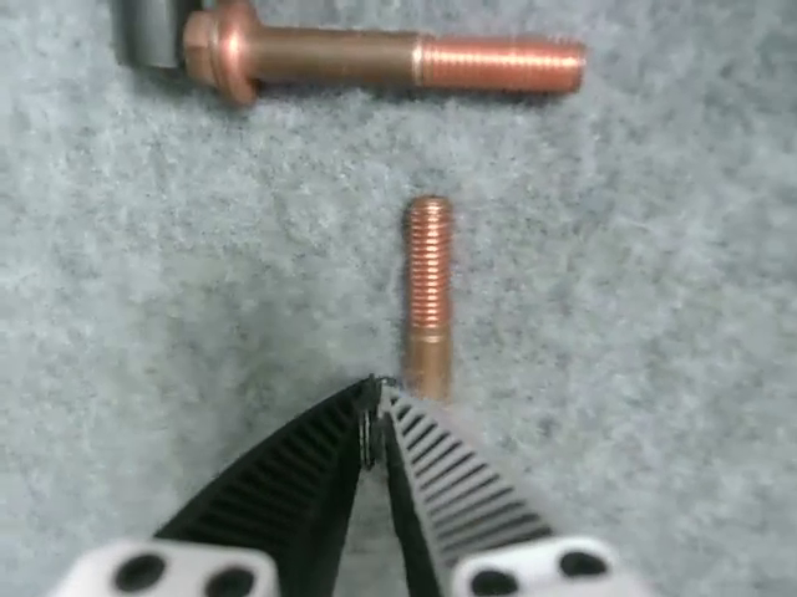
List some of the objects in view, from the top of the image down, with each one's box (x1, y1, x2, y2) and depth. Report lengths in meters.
1. copper bolt: [183, 0, 585, 104], 0.106 m
2. black cylindrical part: [110, 0, 203, 68], 0.109 m
3. copper bolt: [405, 195, 452, 403], 0.124 m

